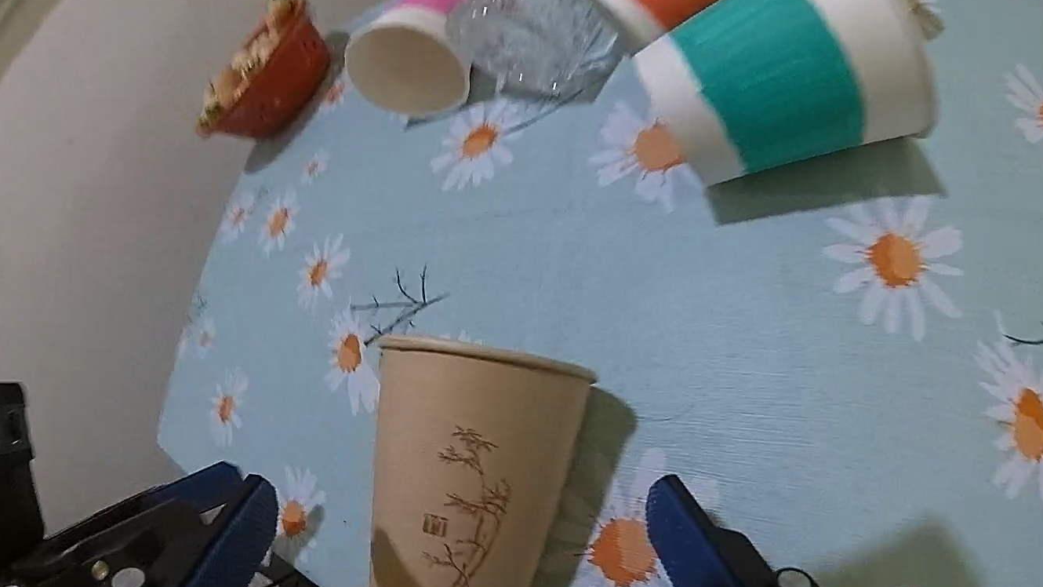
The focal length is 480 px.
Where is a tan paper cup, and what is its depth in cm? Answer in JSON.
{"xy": [477, 428], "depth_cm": 12.2}
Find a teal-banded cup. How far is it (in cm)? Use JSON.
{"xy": [808, 63], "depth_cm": 8.8}
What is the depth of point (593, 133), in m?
0.197
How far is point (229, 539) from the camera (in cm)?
8.7
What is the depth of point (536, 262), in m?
0.198
